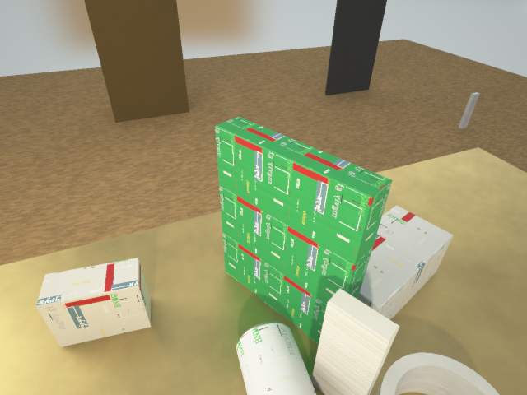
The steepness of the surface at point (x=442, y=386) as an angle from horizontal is 90°.
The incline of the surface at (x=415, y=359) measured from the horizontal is 0°.
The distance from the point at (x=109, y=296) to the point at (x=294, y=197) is 19 centimetres.
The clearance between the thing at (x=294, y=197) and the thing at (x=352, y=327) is 2 centimetres.
